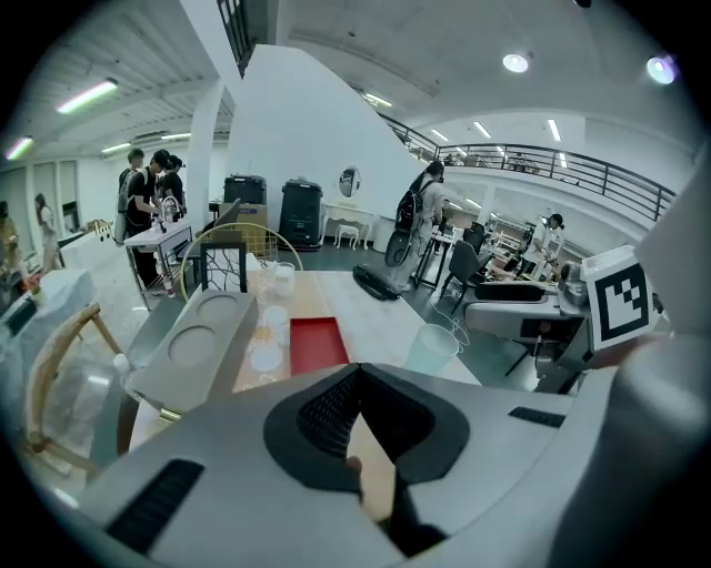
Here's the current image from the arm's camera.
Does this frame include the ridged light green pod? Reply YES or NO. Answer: NO
